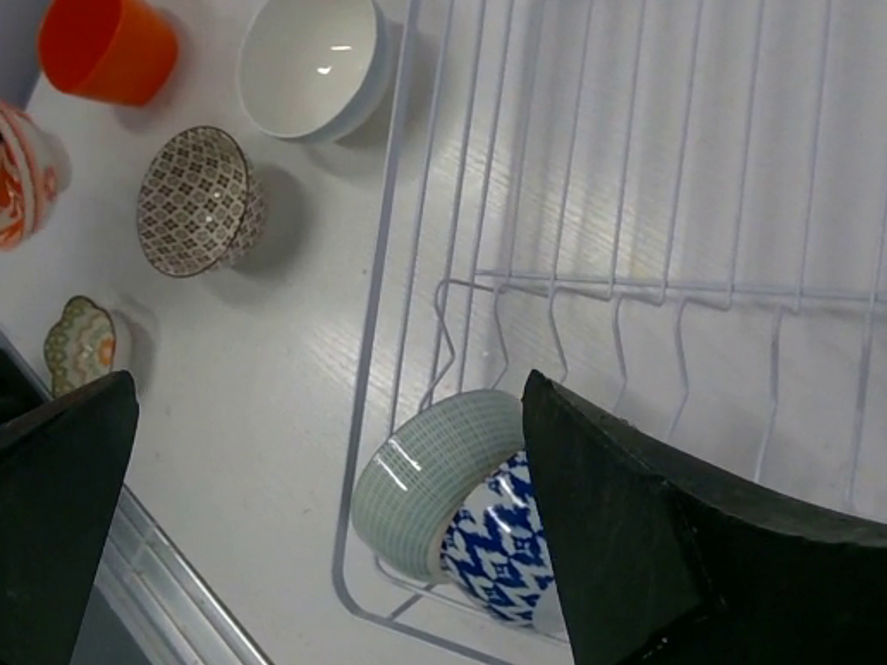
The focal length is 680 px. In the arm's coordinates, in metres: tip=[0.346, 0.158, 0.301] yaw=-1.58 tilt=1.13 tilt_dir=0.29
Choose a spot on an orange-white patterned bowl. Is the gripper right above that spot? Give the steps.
Orange-white patterned bowl: at (6, 184)
Going straight down, the gripper lands at: (615, 405)
Error right in the image ≈ -0.393 m
Error up in the image ≈ 0.165 m
Image right, in the arm's axes = (cos(yaw), sin(yaw)) = (cos(-1.58), sin(-1.58)) = (-0.009, -1.000)
Image up, in the arm's axes = (-sin(yaw), cos(yaw)) = (1.000, -0.009)
Move = error right * image right + error up * image up = -0.393 * (-0.009, -1.000) + 0.165 * (1.000, -0.009) = (0.169, 0.392) m
Goal = tip + move = (0.346, 0.158) + (0.169, 0.392) = (0.515, 0.550) m
Distance to move = sqrt(0.169^2 + 0.392^2) = 0.427 m
Lined up (within 0.02 m)? 0.427 >= 0.02, so no
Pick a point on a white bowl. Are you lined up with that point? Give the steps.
White bowl: at (315, 52)
Going straight down, the gripper lands at: (615, 405)
Error right in the image ≈ -0.188 m
Error up in the image ≈ 0.261 m
Image right, in the arm's axes = (cos(yaw), sin(yaw)) = (cos(-1.58), sin(-1.58)) = (-0.009, -1.000)
Image up, in the arm's axes = (-sin(yaw), cos(yaw)) = (1.000, -0.009)
Move = error right * image right + error up * image up = -0.188 * (-0.009, -1.000) + 0.261 * (1.000, -0.009) = (0.263, 0.186) m
Goal = tip + move = (0.346, 0.158) + (0.263, 0.186) = (0.609, 0.344) m
Distance to move = sqrt(0.263^2 + 0.186^2) = 0.322 m
Lined up (within 0.02 m)? 0.322 >= 0.02, so no
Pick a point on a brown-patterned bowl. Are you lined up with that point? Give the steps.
Brown-patterned bowl: at (201, 198)
Going straight down, the gripper lands at: (615, 405)
Error right in the image ≈ -0.309 m
Error up in the image ≈ 0.172 m
Image right, in the arm's axes = (cos(yaw), sin(yaw)) = (cos(-1.58), sin(-1.58)) = (-0.009, -1.000)
Image up, in the arm's axes = (-sin(yaw), cos(yaw)) = (1.000, -0.009)
Move = error right * image right + error up * image up = -0.309 * (-0.009, -1.000) + 0.172 * (1.000, -0.009) = (0.175, 0.307) m
Goal = tip + move = (0.346, 0.158) + (0.175, 0.307) = (0.521, 0.465) m
Distance to move = sqrt(0.175^2 + 0.307^2) = 0.353 m
Lined up (within 0.02 m)? 0.353 >= 0.02, so no
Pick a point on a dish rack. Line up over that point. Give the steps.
Dish rack: at (636, 188)
Going straight down, the gripper lands at: (615, 405)
Error right in the image ≈ 0.021 m
Error up in the image ≈ 0.126 m
Image right, in the arm's axes = (cos(yaw), sin(yaw)) = (cos(-1.58), sin(-1.58)) = (-0.009, -1.000)
Image up, in the arm's axes = (-sin(yaw), cos(yaw)) = (1.000, -0.009)
Move = error right * image right + error up * image up = 0.021 * (-0.009, -1.000) + 0.126 * (1.000, -0.009) = (0.126, -0.022) m
Goal = tip + move = (0.346, 0.158) + (0.126, -0.022) = (0.472, 0.136) m
Distance to move = sqrt(0.126^2 + (-0.022)^2) = 0.128 m
Lined up to begin with (within 0.02 m)? 0.128 >= 0.02, so no
